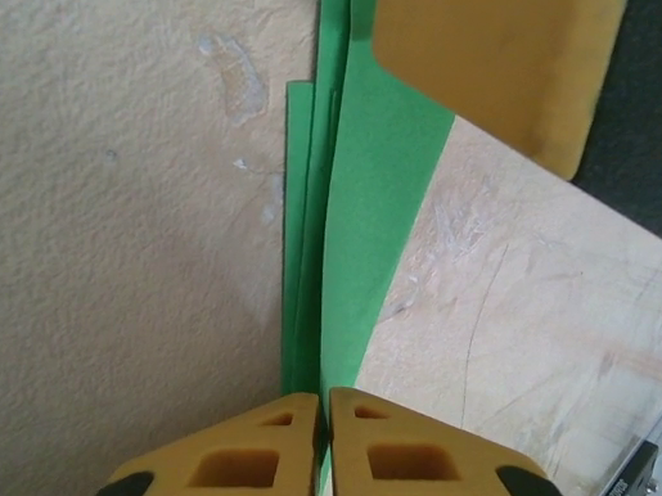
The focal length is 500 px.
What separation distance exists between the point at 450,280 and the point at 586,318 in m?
0.130

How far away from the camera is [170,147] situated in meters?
0.071

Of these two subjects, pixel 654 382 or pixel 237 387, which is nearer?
pixel 237 387

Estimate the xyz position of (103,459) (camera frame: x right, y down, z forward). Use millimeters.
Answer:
(-35, 33, 77)

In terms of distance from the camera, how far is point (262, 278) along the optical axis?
90 millimetres

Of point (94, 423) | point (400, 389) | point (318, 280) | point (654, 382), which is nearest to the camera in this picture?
point (94, 423)

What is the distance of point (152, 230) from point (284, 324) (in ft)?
0.110

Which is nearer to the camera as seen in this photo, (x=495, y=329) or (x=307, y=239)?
(x=307, y=239)

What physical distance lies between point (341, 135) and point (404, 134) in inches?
0.69

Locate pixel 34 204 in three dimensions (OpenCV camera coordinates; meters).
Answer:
(-0.037, -0.005, 0.060)

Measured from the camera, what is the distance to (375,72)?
0.305 ft

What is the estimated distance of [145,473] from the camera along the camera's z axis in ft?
0.213

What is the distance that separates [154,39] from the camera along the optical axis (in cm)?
6.5

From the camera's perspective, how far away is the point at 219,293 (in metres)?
0.084

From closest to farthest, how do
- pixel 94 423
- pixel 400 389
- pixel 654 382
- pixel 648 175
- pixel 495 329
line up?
pixel 648 175 < pixel 94 423 < pixel 400 389 < pixel 495 329 < pixel 654 382

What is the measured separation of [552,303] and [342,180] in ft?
0.440

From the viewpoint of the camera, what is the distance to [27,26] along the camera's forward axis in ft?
0.179

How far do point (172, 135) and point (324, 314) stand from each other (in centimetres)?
4.7

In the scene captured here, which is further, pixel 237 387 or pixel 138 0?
pixel 237 387

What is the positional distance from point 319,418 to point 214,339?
0.92 inches

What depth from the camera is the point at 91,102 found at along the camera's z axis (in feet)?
0.202

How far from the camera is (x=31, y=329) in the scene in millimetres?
64

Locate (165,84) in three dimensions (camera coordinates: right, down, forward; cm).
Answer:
(-2.3, -2.3, 6.8)
